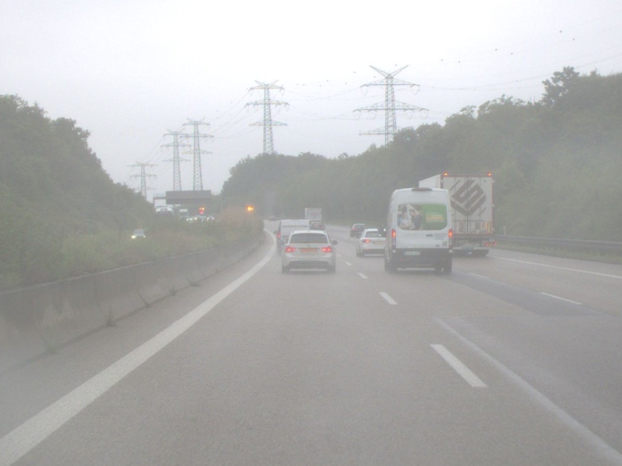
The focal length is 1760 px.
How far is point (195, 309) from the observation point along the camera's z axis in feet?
104

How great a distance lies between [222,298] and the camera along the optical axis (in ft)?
120

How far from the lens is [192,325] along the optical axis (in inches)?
1063

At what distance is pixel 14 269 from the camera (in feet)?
60.4

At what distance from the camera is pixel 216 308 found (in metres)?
32.6

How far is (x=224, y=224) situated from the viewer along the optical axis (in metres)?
62.7

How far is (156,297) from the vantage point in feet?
106
